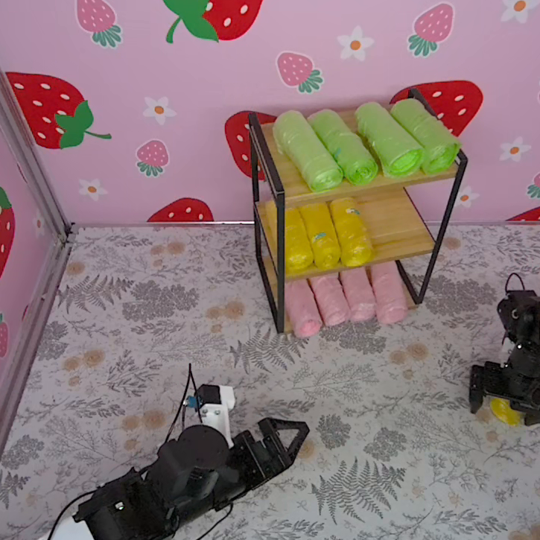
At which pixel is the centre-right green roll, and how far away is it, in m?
(439, 151), 0.803 m
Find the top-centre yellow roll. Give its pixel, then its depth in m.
(325, 245), 0.902 m
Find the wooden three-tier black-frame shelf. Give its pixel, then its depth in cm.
(408, 212), 102.9 cm
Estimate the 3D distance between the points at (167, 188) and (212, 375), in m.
0.433
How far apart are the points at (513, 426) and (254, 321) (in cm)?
50.3
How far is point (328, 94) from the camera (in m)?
1.026
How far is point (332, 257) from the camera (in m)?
0.908
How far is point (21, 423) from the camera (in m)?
0.940
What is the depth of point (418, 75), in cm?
99.2
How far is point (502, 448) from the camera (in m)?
0.911
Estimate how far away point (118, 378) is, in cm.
99.3
